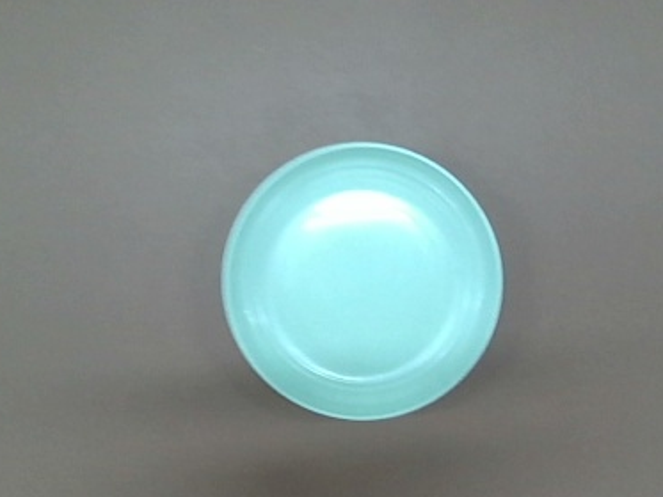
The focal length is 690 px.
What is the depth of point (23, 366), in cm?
52.1
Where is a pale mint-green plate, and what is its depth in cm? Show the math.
Position in the image: (361, 272)
Endpoints: (223, 282), (502, 282)
Size in pixels = 502 - 223 = 279 px
Actual size ≈ 19.8 cm
Distance = focal length · actual size / size in pixels = 690 · 19.8 / 279 = 49.0 cm
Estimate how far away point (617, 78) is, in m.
0.494
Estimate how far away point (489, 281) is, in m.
0.493
